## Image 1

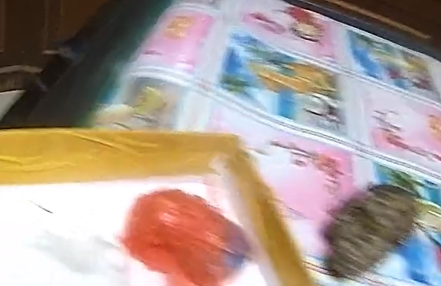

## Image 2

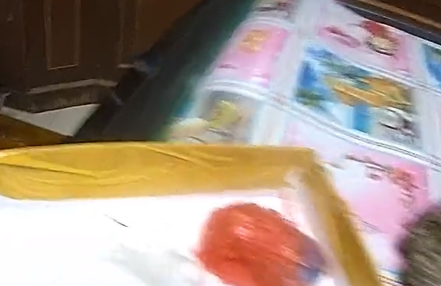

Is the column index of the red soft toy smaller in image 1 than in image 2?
Yes.

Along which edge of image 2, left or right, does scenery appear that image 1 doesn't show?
Left.

